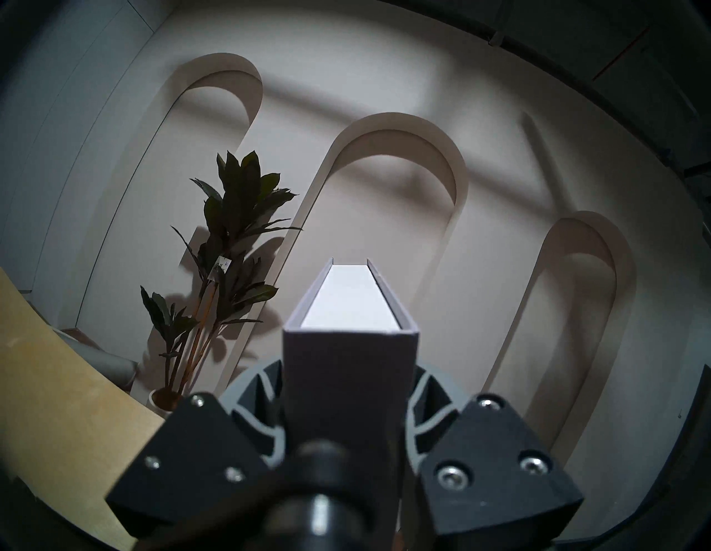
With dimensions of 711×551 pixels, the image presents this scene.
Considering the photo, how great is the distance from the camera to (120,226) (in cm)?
165.9

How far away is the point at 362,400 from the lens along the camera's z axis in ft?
0.240

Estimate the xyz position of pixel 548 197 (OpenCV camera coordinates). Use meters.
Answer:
(1.135, -0.439, 1.414)

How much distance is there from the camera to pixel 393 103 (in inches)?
57.65

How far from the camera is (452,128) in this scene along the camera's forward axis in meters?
1.450

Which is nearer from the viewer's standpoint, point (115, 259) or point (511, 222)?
point (511, 222)

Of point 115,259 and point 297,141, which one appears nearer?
point 297,141

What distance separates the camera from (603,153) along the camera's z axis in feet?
4.665

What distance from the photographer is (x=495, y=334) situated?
1.378 metres

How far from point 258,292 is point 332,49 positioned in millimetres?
1531

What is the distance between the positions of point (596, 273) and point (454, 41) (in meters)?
1.784

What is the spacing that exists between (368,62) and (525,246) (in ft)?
4.617

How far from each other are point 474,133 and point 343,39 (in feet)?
3.311

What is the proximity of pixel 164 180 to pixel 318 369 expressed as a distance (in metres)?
2.122

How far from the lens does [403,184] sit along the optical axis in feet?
5.336

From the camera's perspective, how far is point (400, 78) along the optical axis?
4.834 ft

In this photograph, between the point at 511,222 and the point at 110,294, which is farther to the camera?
the point at 110,294

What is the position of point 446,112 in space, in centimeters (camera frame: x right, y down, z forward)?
(55.0, -93.1, 145.6)

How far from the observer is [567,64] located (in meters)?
1.441

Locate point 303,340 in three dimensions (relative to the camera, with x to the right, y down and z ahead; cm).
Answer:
(-1.2, 1.8, 7.1)

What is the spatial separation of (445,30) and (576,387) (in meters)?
2.491
